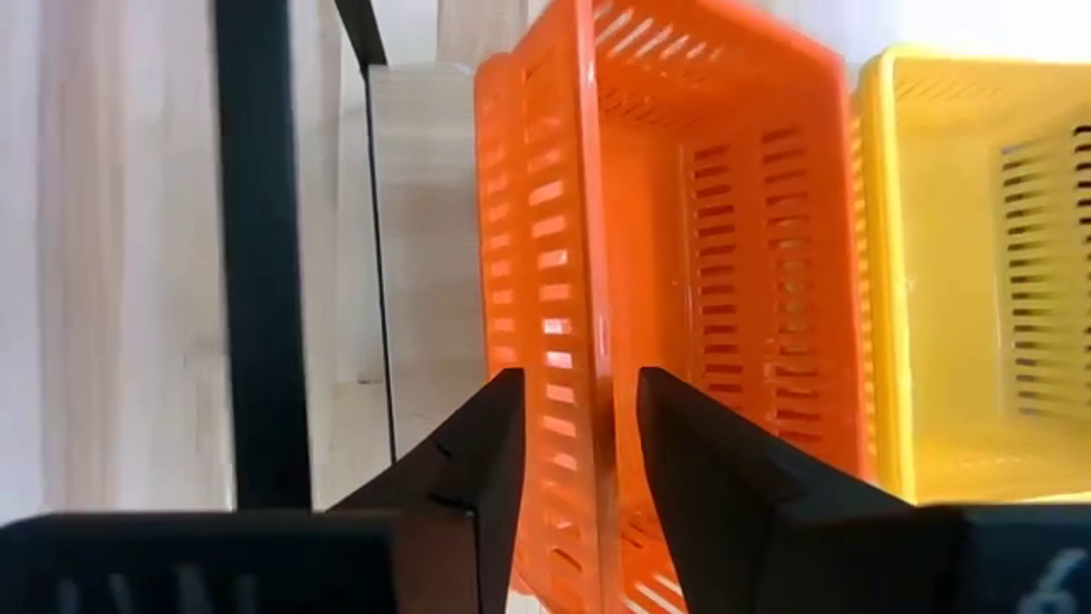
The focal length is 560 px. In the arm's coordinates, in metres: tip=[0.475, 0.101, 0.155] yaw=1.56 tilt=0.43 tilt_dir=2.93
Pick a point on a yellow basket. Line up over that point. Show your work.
Yellow basket: at (981, 256)
Going straight down, the gripper lands at: (593, 399)
Offset right in the image ≈ 0.202 m
Offset up in the image ≈ 0.050 m
Image right, in the arm's axes = (cos(yaw), sin(yaw)) = (cos(1.56), sin(1.56)) = (0.011, 1.000)
Image up, in the arm's axes = (-sin(yaw), cos(yaw)) = (-1.000, 0.011)
Move = offset right × image right + offset up × image up = 0.202 × (0.011, 1.000) + 0.050 × (-1.000, 0.011) = (-0.048, 0.203) m
Goal = tip + move = (0.475, 0.101) + (-0.048, 0.203) = (0.427, 0.304) m
Distance to move = √((-0.048)² + 0.203²) = 0.209 m
Lined up to begin with (within 0.02 m)? 0.209 ≥ 0.02, so no
